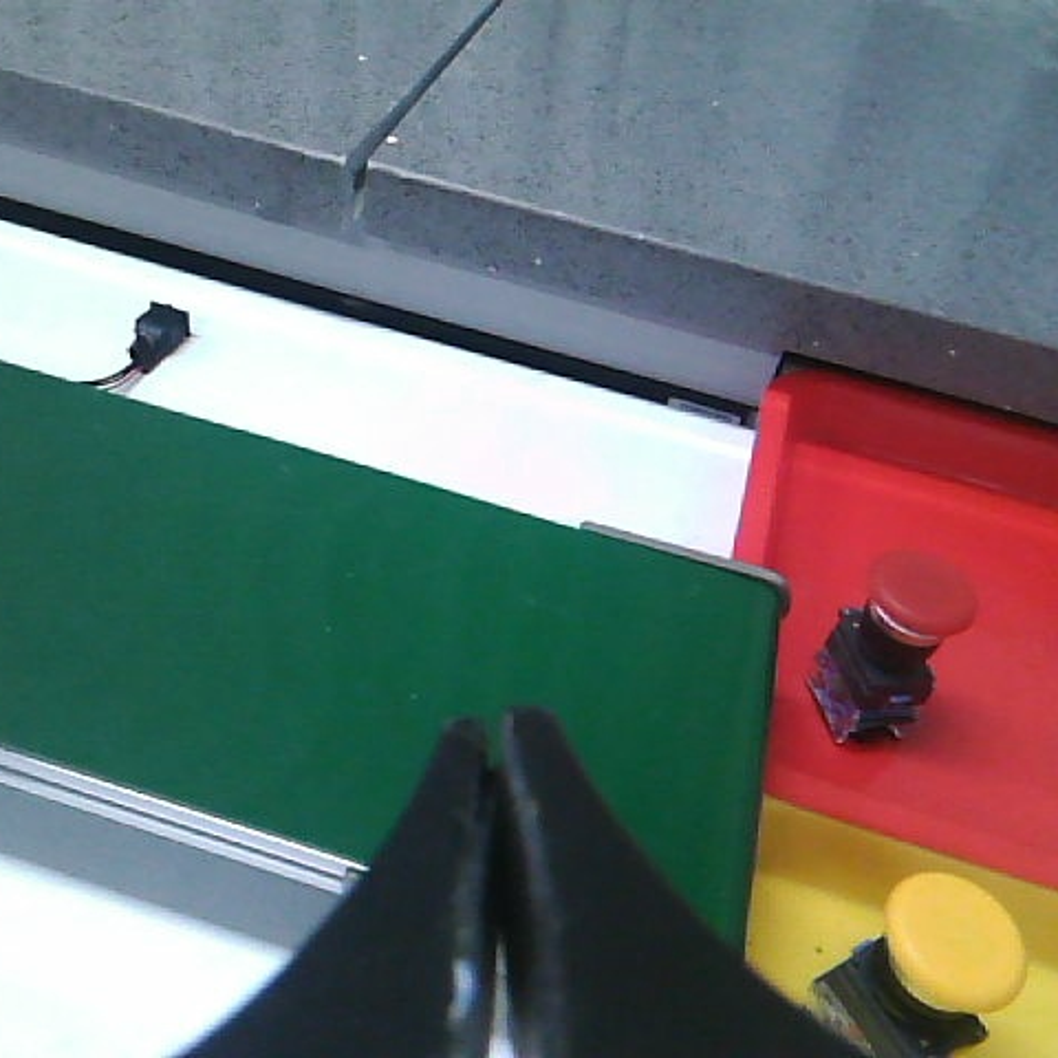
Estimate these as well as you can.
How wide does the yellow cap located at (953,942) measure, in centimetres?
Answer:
3.7 centimetres
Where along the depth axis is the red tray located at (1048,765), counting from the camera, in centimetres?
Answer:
43.1 centimetres
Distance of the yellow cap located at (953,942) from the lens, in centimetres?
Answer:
29.6 centimetres
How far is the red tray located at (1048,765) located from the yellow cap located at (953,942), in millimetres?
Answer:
166 millimetres
